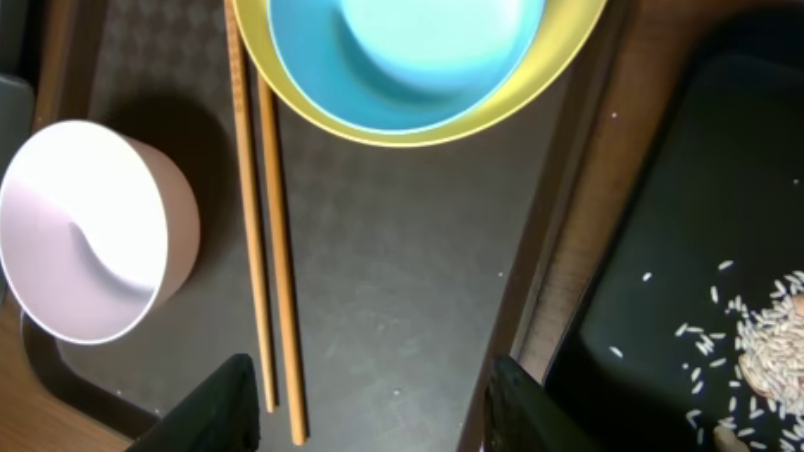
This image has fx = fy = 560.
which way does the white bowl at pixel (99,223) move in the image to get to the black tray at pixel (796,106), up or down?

Up.

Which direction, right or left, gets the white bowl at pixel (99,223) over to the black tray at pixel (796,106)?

Right.

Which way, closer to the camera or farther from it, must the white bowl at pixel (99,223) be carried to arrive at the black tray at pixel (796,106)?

Closer.

